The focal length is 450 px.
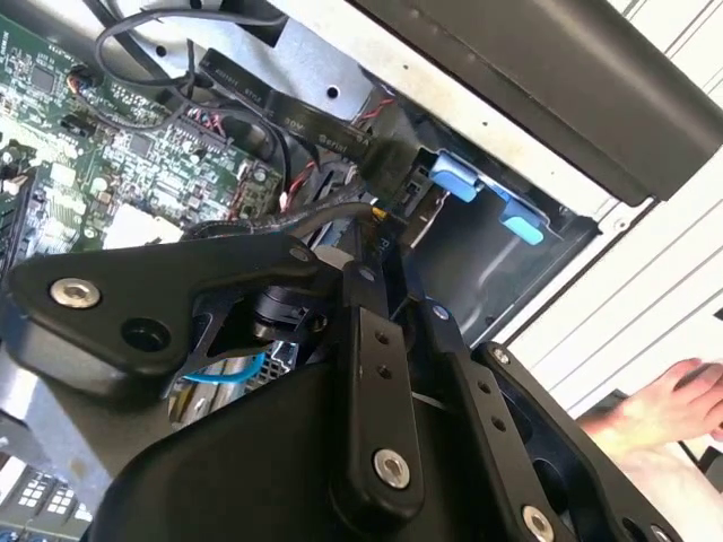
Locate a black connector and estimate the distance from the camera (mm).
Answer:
[390,169], 101 mm

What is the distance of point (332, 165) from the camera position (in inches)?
8.06

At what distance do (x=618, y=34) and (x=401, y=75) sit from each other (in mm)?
61

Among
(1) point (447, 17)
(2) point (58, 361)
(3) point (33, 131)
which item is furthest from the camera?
(3) point (33, 131)

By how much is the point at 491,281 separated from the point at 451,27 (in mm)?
117

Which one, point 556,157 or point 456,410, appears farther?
point 556,157

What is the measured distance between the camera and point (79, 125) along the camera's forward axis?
263 millimetres

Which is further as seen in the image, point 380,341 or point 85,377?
point 380,341

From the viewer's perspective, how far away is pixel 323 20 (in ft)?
0.372

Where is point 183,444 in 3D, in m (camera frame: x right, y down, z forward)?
(-0.025, 0.025, 0.062)

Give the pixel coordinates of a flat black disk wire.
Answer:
[261,95]

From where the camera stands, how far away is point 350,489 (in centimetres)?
6.2

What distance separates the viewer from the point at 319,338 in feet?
0.373

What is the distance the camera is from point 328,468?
7.0cm

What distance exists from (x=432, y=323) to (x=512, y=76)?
0.232ft

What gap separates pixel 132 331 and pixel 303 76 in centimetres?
14.7

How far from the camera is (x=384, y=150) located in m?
0.101

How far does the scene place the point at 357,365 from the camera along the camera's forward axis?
83 millimetres

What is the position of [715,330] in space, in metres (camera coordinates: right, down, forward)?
(0.327, 0.056, 0.407)
